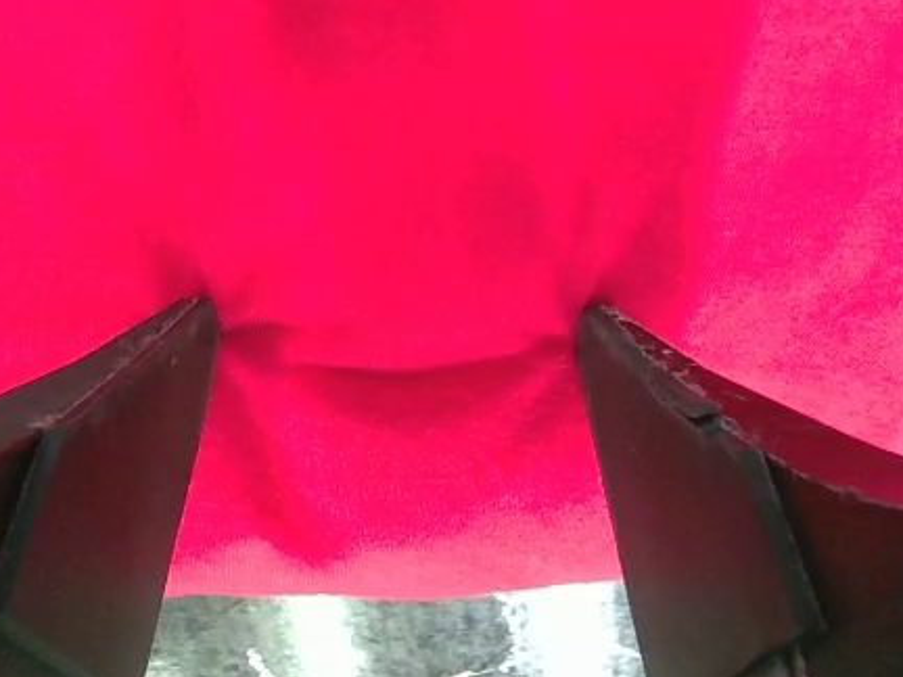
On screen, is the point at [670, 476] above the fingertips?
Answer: No
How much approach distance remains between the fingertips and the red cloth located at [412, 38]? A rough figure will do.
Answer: About 26 mm
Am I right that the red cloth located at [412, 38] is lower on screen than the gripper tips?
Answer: No
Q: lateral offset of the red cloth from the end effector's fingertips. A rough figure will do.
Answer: 3 mm right
